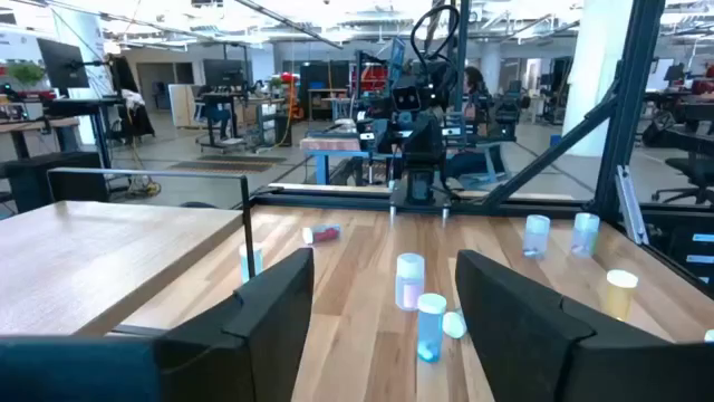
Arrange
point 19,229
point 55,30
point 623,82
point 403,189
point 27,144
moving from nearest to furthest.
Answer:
point 19,229 → point 623,82 → point 403,189 → point 27,144 → point 55,30

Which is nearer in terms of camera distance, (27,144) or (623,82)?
(623,82)

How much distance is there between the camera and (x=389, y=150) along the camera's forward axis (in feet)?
2.50

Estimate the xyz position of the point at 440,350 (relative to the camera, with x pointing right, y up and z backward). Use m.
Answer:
(0.079, -0.143, -0.353)

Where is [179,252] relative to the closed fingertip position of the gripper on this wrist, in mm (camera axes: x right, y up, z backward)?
(-134, -14, -137)

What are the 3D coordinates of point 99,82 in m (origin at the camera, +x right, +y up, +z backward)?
(-2.811, 1.320, -3.874)

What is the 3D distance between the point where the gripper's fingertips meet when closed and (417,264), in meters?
0.32

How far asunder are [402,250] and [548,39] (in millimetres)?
4521

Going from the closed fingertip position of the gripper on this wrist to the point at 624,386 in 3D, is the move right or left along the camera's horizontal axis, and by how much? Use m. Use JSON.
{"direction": "right", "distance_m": 0.027}

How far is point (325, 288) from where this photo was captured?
1.571 ft

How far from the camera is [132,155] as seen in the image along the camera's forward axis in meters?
4.49

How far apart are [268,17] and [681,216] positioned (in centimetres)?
460.2

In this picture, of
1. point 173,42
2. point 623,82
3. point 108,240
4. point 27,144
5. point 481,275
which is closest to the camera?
point 481,275

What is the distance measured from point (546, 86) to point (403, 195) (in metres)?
4.22

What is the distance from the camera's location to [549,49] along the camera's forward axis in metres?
4.12

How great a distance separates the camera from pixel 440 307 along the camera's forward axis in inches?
13.03

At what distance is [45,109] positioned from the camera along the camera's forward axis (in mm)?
3172

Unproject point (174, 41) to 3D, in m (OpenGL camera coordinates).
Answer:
(-2.307, 2.024, -4.476)

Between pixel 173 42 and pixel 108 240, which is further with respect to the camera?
pixel 173 42

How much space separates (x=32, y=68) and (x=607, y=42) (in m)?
5.41

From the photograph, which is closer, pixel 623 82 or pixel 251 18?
pixel 623 82

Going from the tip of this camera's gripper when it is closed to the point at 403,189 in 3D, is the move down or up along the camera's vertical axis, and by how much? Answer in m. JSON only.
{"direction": "up", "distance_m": 0.052}

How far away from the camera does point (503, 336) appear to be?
0.08 m

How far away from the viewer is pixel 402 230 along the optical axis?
0.67m

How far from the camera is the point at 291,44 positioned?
14.665 ft

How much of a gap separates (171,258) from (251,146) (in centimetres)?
486.2

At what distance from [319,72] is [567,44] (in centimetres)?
289.6
